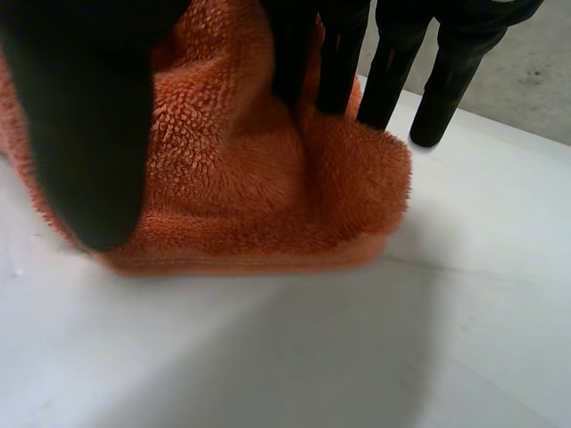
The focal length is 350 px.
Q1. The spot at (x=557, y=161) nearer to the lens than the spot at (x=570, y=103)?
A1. yes

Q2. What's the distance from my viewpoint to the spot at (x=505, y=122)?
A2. The estimated depth of the spot at (x=505, y=122) from the camera is 538 mm.

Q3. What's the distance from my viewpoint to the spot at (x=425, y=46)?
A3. In this image, the depth of the spot at (x=425, y=46) is roughly 575 mm.

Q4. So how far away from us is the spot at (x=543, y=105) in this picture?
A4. The distance from the camera to the spot at (x=543, y=105) is 504 mm.

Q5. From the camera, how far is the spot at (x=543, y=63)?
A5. Along the camera's viewing axis, the spot at (x=543, y=63) is 490 mm out.

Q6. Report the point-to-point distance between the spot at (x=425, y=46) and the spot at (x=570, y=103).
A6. The distance from the spot at (x=425, y=46) to the spot at (x=570, y=103) is 225 mm.

